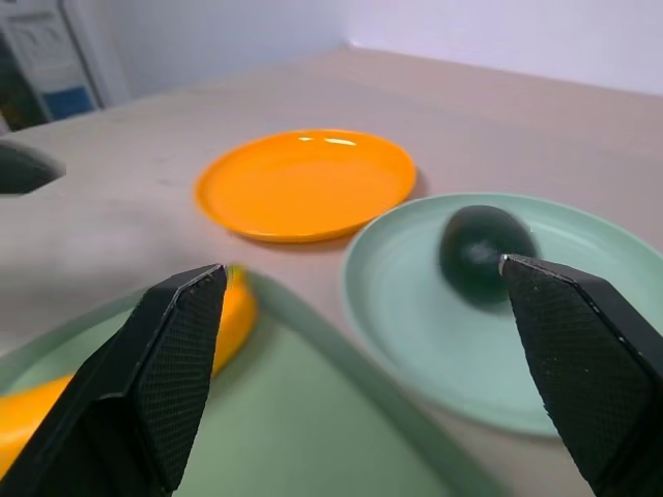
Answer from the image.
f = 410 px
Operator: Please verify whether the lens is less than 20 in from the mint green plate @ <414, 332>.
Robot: yes
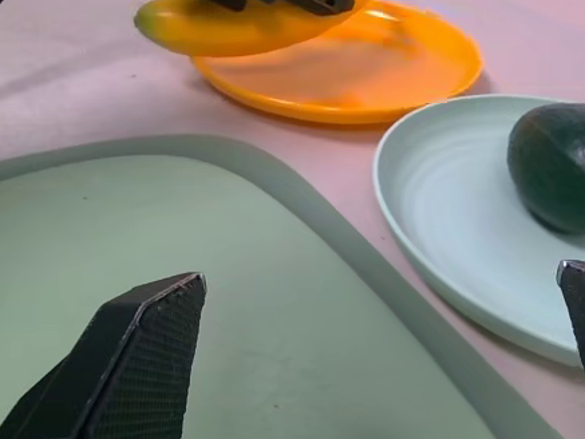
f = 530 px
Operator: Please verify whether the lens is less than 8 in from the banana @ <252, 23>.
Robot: no
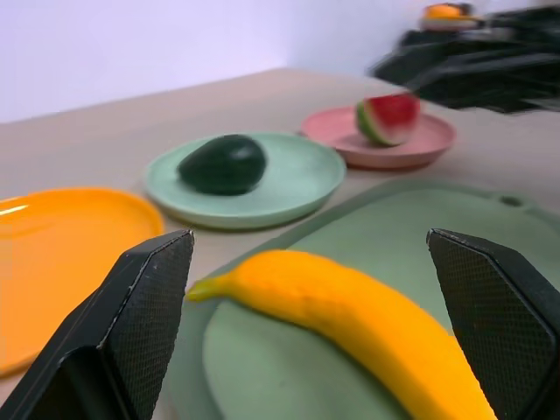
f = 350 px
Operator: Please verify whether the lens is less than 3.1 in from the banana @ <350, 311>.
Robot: no
